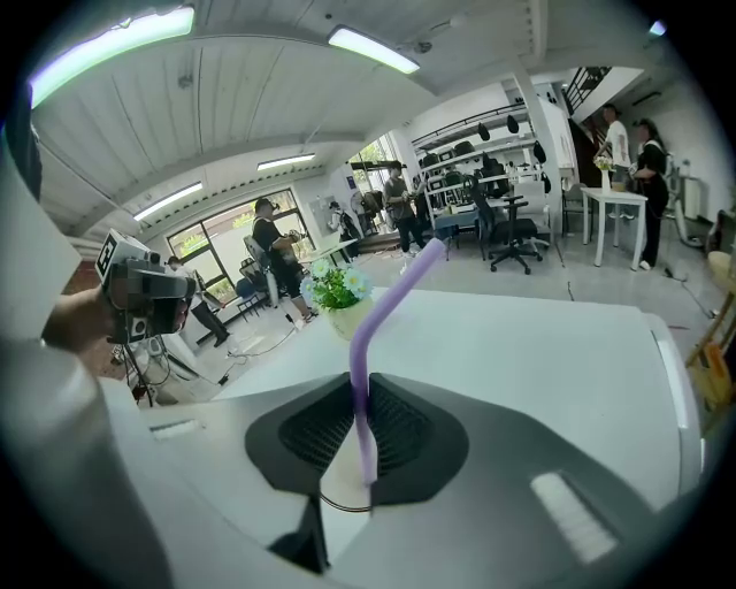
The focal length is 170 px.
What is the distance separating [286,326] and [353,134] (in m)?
4.210

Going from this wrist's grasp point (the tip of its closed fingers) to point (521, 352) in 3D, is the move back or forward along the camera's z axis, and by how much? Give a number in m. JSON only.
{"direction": "forward", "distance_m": 0.097}

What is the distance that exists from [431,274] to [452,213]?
2.831ft

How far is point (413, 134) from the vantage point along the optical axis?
18.102 ft

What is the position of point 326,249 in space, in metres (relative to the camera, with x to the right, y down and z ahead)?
(-0.513, -0.573, 2.246)

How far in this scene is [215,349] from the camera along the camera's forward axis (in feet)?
9.046

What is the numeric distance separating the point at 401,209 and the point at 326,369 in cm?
300.5

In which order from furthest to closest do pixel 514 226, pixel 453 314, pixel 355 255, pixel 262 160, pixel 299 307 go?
pixel 355 255 > pixel 262 160 > pixel 299 307 > pixel 514 226 > pixel 453 314

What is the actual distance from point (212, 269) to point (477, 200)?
568.8cm

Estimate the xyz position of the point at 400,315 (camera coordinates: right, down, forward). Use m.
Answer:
(0.082, 0.054, 0.393)

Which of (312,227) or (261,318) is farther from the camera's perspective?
(312,227)

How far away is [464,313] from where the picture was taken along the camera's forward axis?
32.4 cm

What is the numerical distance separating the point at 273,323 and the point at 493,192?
5156mm

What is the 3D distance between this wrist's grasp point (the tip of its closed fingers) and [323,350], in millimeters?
298

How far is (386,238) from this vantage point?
405.0 centimetres

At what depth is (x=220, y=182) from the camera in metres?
2.737

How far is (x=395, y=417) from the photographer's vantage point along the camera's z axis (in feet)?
0.232

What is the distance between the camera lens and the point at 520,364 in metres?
0.191

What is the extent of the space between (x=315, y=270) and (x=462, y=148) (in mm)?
3230

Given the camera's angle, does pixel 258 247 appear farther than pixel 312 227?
No

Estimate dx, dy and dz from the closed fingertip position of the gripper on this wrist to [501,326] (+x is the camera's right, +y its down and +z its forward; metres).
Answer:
(0.248, 0.007, 0.152)

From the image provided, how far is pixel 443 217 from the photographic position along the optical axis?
6.843ft

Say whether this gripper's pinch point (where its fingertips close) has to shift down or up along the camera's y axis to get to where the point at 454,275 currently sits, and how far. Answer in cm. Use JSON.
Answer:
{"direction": "up", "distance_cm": 25.7}

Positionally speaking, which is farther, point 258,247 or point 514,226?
point 258,247

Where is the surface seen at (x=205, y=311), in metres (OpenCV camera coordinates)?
(-3.004, 0.356, 2.608)

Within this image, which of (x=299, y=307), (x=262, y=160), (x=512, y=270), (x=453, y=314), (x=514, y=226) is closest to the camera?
(x=453, y=314)

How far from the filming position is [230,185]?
315.4 cm
